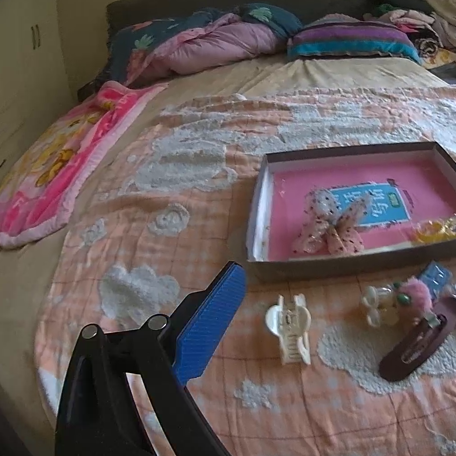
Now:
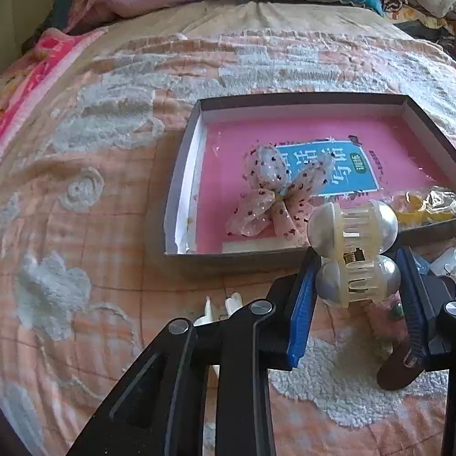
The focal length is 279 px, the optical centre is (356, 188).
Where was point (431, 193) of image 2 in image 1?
[450, 220]
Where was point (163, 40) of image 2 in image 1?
[224, 100]
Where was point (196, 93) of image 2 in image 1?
[260, 148]
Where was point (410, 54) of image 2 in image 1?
[443, 100]
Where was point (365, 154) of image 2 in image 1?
[400, 193]
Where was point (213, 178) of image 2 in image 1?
[281, 214]
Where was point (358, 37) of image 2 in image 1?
[396, 89]
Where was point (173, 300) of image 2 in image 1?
[249, 297]
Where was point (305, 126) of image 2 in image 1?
[352, 173]
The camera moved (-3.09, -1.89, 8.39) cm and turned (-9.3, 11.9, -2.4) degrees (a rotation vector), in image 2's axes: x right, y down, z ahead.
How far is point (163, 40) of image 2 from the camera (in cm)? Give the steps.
Same point in image 1: (224, 100)
Lens distortion: too large to triangulate
Depth by eye: about 47.2 cm
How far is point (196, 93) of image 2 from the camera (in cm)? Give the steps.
Same point in image 1: (260, 148)
Lens distortion: too large to triangulate
Depth by eye: about 36.0 cm
